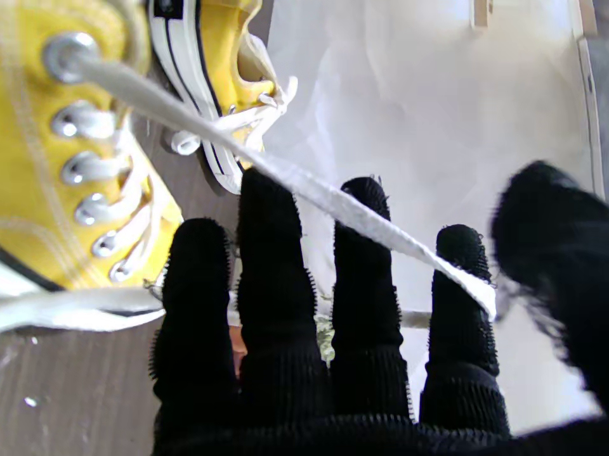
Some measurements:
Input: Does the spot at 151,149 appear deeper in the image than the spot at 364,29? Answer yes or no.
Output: No
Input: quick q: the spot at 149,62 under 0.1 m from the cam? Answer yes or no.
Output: No
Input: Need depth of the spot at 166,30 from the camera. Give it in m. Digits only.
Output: 0.228
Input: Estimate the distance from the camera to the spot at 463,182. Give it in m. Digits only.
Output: 0.525
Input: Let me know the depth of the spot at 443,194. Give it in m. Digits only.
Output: 0.523
